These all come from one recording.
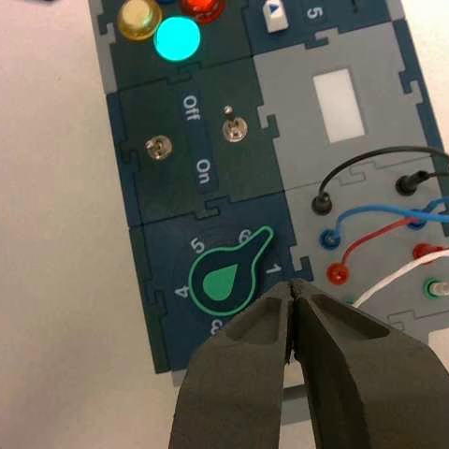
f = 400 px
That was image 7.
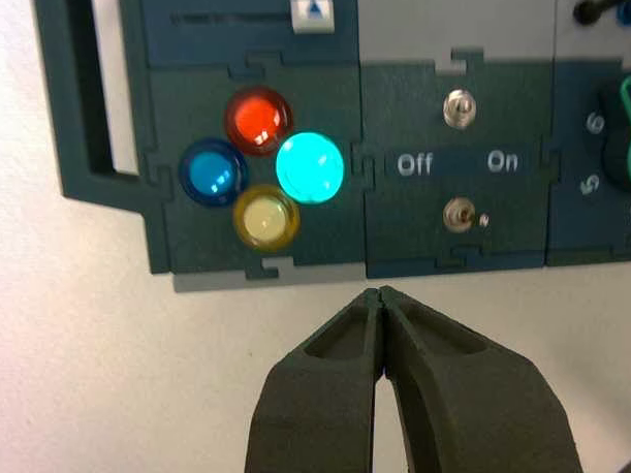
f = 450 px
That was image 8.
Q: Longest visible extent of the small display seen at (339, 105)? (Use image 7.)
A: 4.8 centimeters.
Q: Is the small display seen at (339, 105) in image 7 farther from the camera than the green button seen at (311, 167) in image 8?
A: Yes.
